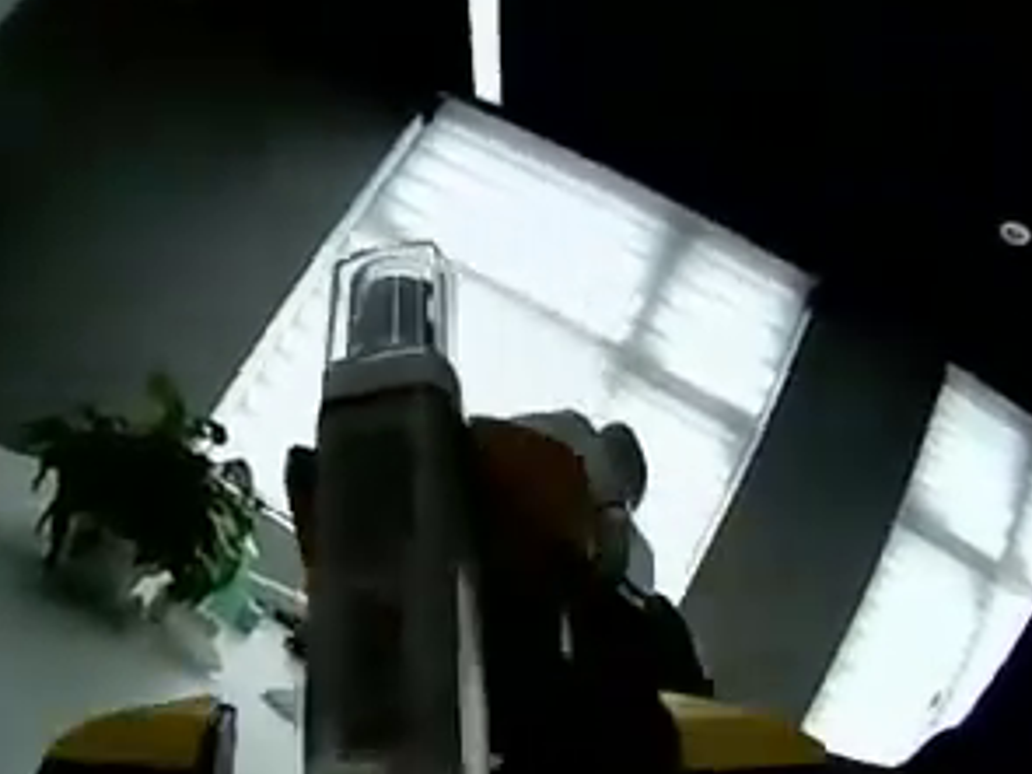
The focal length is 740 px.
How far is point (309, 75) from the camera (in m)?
2.978
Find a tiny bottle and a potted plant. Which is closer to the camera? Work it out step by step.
Tiny bottle: pixel (390, 705), depth ≈ 11.1 cm
Potted plant: pixel (141, 495), depth ≈ 99.3 cm
Compare the depths: 11.1 < 99.3
Closer: tiny bottle
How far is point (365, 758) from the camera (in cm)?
10.6
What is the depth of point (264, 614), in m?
1.608
